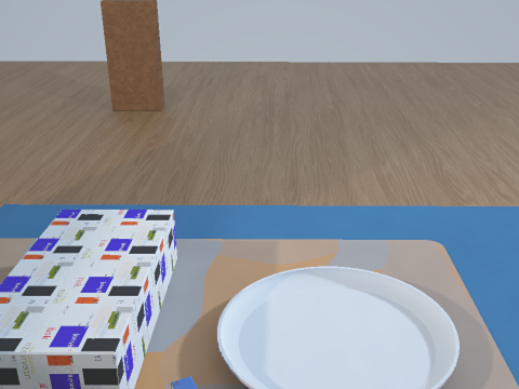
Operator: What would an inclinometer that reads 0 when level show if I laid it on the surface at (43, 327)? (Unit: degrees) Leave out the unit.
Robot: 0
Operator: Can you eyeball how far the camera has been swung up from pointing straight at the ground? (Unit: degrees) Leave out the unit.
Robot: 67
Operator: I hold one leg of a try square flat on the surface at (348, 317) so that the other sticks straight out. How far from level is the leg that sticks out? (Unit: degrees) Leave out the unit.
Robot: 90
